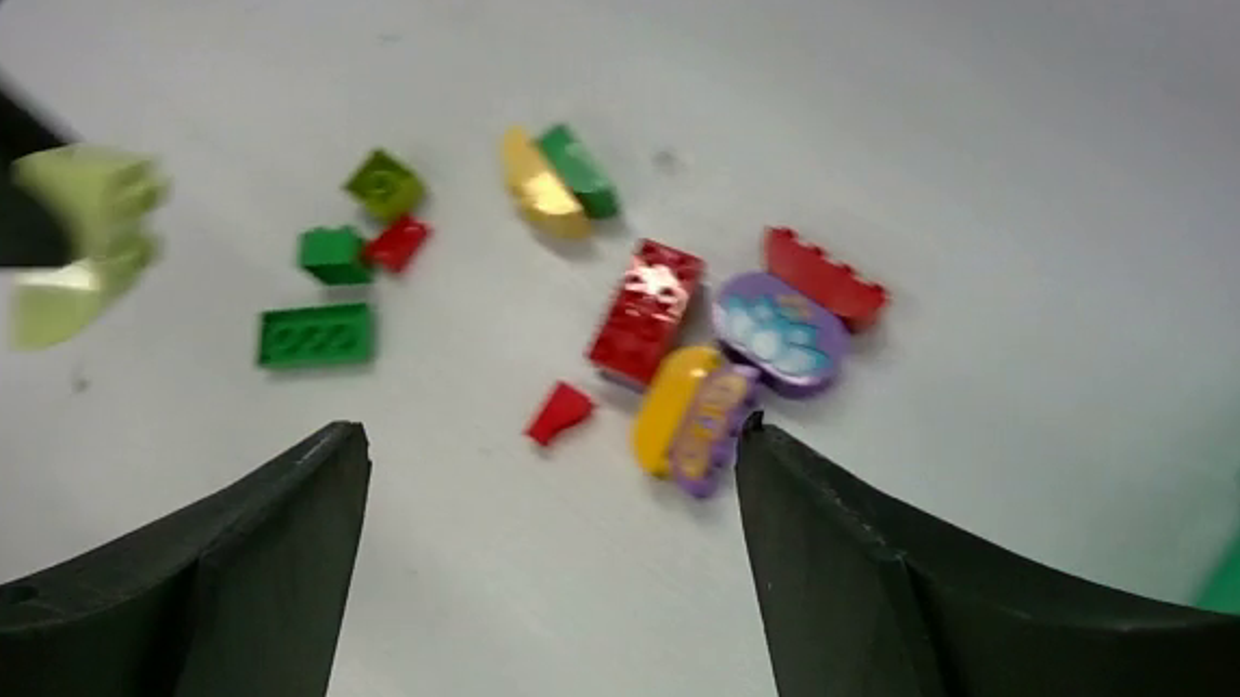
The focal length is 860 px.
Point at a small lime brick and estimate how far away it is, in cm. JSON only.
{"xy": [386, 185], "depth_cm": 46.5}
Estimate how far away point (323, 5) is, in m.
0.53
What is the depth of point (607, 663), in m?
0.38
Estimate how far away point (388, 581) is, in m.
0.41
